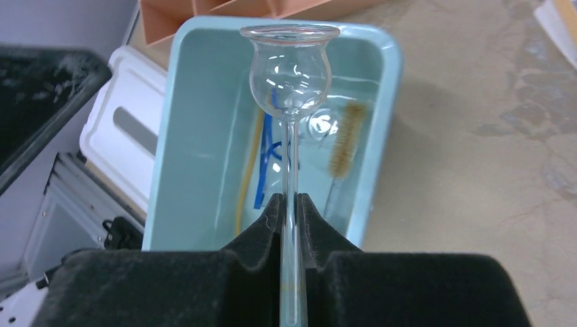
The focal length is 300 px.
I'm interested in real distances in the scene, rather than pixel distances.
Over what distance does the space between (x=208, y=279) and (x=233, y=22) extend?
27.5 cm

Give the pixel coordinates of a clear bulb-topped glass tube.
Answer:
[290,68]

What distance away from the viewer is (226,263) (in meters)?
0.033

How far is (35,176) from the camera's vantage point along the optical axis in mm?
562

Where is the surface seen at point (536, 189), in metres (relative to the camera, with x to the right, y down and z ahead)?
(0.249, 0.021, 0.300)

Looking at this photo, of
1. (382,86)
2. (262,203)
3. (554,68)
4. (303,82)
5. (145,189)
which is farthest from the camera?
(145,189)

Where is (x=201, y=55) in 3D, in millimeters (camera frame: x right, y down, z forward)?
(-97, -117, 306)

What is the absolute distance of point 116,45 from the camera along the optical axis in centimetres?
54.0

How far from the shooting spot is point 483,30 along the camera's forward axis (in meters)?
0.312

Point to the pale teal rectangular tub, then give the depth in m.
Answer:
[165, 157], 0.312 m

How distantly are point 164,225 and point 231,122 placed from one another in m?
0.150

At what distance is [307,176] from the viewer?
38.5 centimetres

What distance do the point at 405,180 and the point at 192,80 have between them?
0.862ft

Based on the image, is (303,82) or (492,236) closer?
(303,82)

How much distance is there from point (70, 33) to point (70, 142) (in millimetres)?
209

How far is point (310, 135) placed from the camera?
1.247ft

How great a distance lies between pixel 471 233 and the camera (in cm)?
32.3

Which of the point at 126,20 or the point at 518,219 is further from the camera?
the point at 126,20

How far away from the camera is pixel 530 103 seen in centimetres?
29.9
